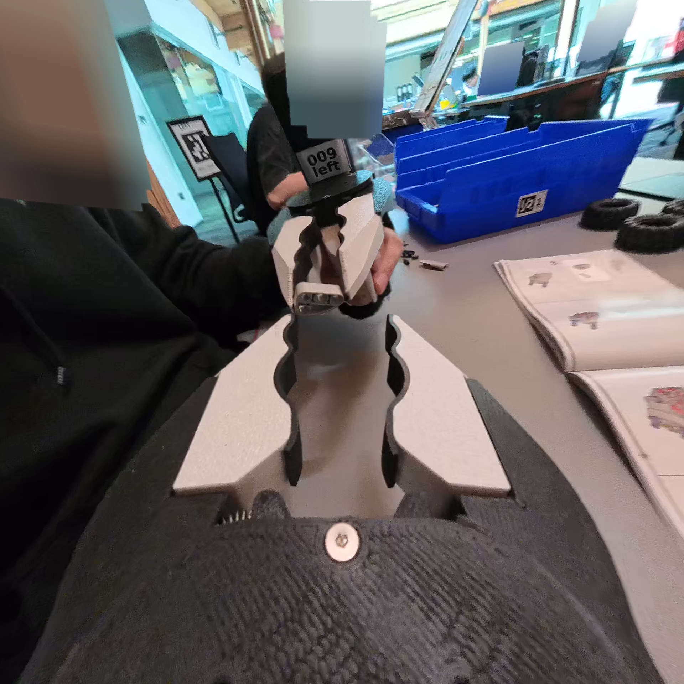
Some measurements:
farther object (point <430, 99> | point <49, 491>)	point <430, 99>
Distance (point <433, 411>, the grey table seen at <462, 333>)	214 mm
nearer item, point <232, 101> vs the grey table seen at <462, 333>	the grey table seen at <462, 333>
point <442, 24> / point <232, 101> distance	3555 mm
viewer distance to point <442, 24>	4391 mm
